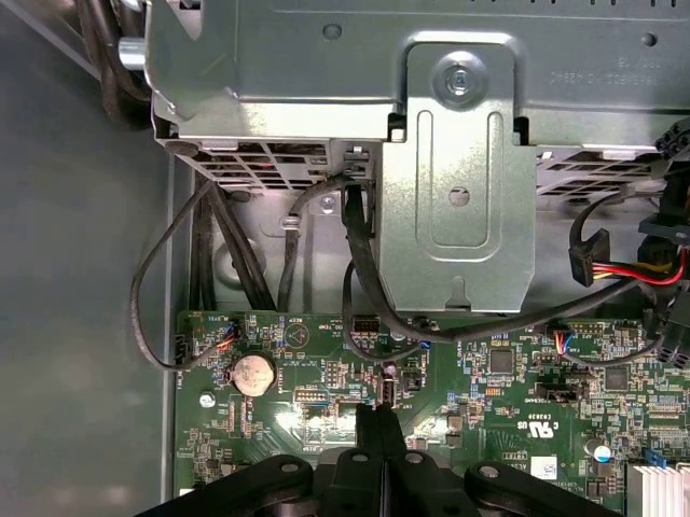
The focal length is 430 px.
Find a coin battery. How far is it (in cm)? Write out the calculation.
Location: (253, 373)
Edge pixels: (240, 391), (265, 358)
Span in the image = √((265 - 240)² + (391 - 358)²) = 41 px
Physical span ≈ 2.0 cm
Depth = focal length × physical span / span in the image = 430 × 2.0 / 41 = 21.0 cm
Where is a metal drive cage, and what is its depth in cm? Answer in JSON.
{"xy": [464, 162], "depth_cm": 13.4}
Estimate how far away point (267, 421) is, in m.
0.215
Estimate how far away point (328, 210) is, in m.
0.227
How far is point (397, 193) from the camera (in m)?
0.135
